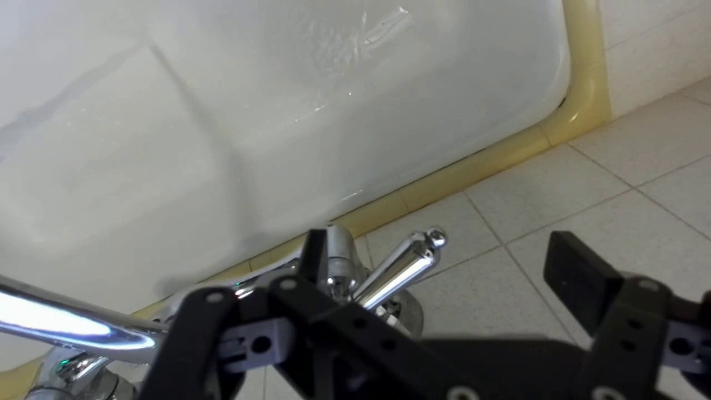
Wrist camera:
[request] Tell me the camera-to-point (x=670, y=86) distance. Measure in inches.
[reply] 15.4
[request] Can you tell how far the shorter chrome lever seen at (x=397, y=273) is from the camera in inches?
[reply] 8.0
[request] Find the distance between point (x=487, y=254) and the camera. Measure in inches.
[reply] 13.0
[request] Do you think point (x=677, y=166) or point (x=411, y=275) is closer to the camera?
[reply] point (x=411, y=275)
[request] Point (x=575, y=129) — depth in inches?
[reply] 15.8
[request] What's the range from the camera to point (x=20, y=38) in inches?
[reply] 17.6
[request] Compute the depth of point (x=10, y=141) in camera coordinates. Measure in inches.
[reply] 19.7
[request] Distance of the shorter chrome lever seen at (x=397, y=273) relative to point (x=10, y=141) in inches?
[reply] 21.5
